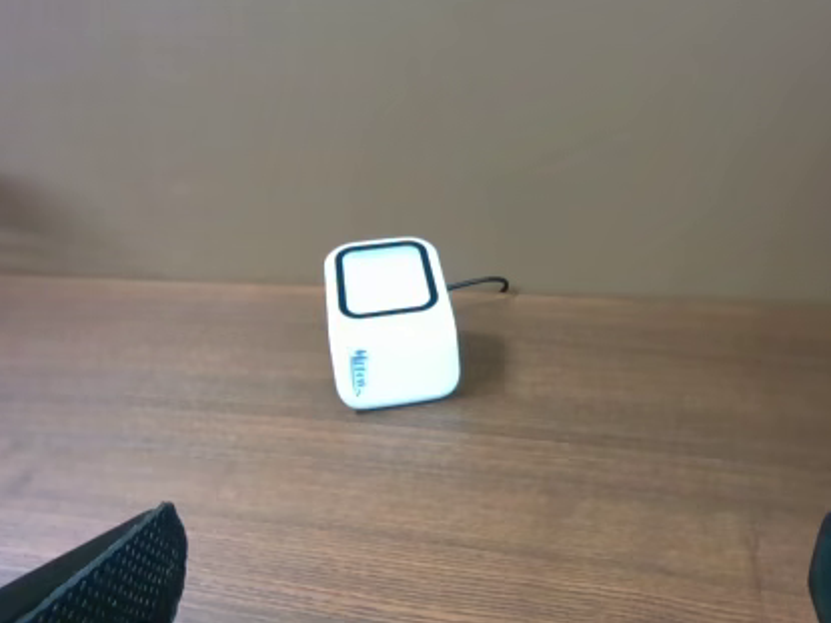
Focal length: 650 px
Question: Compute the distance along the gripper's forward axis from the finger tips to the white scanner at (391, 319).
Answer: 0.35 meters.

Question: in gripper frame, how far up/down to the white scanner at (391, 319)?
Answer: 0.13 meters down.

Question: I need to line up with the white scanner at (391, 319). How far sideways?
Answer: 0.08 meters to the left.

